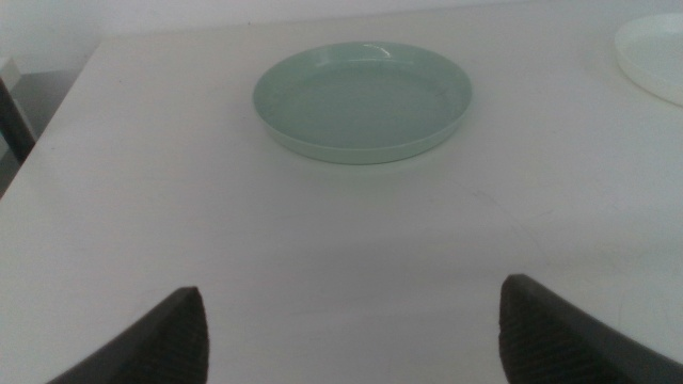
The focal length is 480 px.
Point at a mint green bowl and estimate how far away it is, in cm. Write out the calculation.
Position in the image: (361, 102)
Endpoints: (254, 102), (469, 102)
Size in the image = 469 − 254 = 215 px
Actual size ≈ 18.3 cm
Distance = focal length × actual size / size in the image = 480 × 18.3 / 215 = 40.9 cm
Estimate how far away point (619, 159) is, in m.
0.351
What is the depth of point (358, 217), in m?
0.320
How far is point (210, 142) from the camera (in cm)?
39.8
